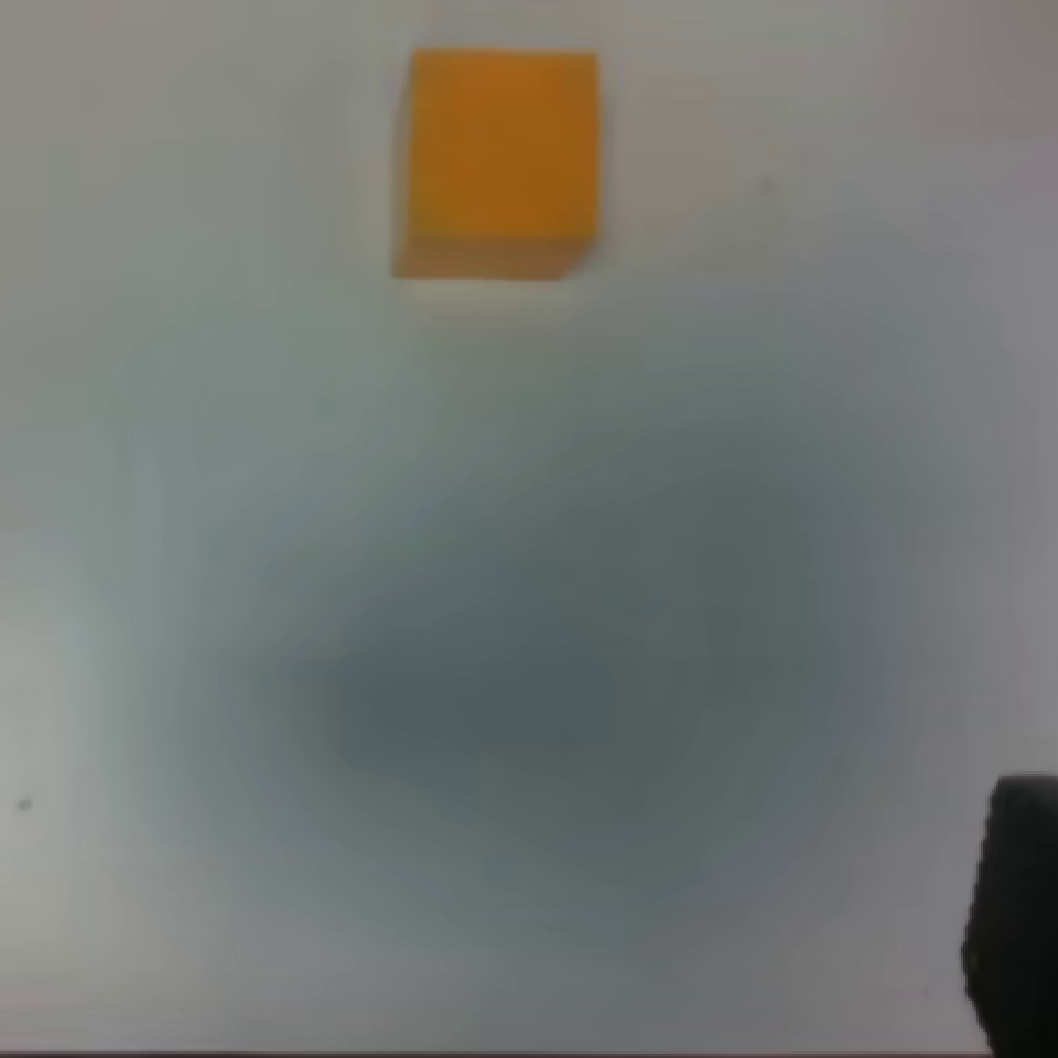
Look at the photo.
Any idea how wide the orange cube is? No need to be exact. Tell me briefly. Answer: Close to 4 centimeters.
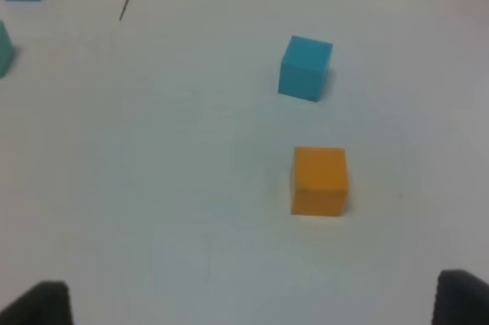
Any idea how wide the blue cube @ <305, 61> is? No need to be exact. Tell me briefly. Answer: Close to 4 centimeters.
